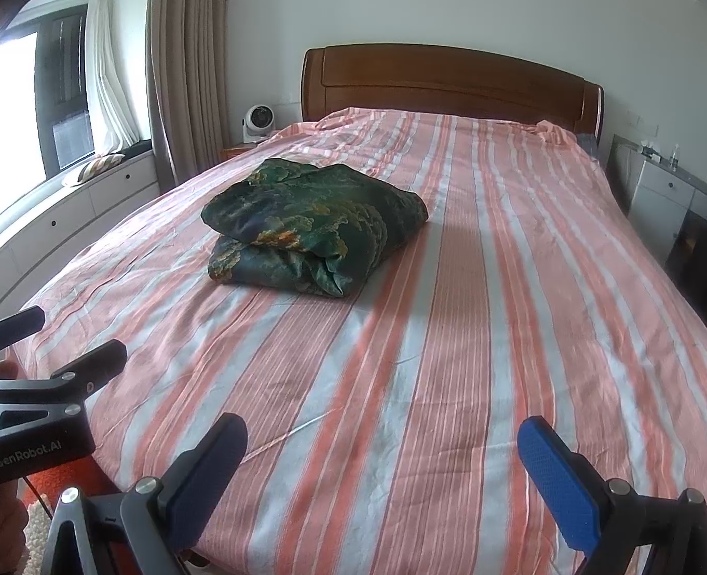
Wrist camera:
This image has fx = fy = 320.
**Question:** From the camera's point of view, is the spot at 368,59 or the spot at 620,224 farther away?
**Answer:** the spot at 368,59

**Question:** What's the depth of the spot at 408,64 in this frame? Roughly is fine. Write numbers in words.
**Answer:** one hundred fifty-eight centimetres

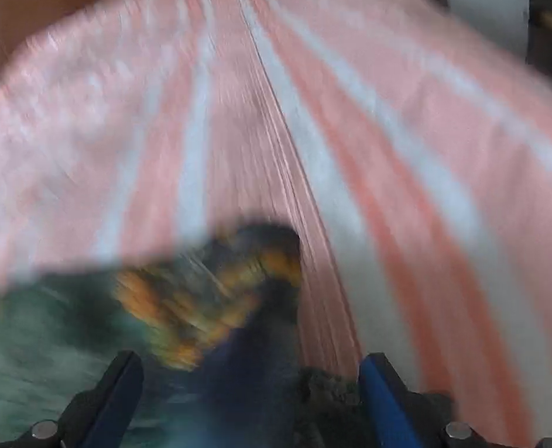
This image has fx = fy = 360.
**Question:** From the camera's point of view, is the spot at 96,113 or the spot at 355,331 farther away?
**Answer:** the spot at 96,113

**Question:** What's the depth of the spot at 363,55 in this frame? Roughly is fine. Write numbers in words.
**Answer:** forty-five centimetres

